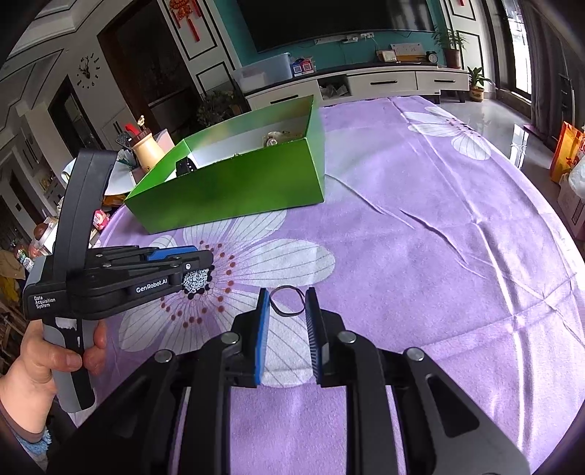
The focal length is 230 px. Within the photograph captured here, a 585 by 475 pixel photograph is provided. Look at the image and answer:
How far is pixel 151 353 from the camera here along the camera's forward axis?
6.45 inches

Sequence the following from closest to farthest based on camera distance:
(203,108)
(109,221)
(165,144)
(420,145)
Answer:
(420,145) < (109,221) < (165,144) < (203,108)

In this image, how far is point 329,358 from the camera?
68mm

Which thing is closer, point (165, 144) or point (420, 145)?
point (420, 145)

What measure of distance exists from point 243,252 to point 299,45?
210.6 centimetres

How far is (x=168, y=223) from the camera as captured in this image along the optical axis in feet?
0.940

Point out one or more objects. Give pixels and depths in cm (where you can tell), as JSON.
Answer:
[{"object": "thin dark band", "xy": [289, 301]}, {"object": "beige jug", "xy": [146, 148], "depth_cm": 42.1}, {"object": "TV cabinet", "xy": [384, 82], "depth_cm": 138.4}, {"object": "cloth-covered table", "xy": [439, 238], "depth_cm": 15.7}, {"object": "box", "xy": [234, 190], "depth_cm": 23.0}]

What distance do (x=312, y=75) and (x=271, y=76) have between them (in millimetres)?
333

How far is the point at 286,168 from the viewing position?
204 mm

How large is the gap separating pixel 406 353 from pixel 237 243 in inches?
7.68

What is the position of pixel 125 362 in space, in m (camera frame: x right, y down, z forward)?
(-0.170, 0.130, 0.161)

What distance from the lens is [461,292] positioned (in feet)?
0.396

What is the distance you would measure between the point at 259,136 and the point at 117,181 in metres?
0.413

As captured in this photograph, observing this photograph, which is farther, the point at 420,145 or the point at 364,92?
the point at 364,92

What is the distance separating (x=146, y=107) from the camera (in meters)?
2.029

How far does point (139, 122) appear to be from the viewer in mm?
422

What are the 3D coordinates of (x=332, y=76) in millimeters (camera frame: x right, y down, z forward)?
(363, -1333, 1486)

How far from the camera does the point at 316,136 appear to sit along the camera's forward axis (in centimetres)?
23.5
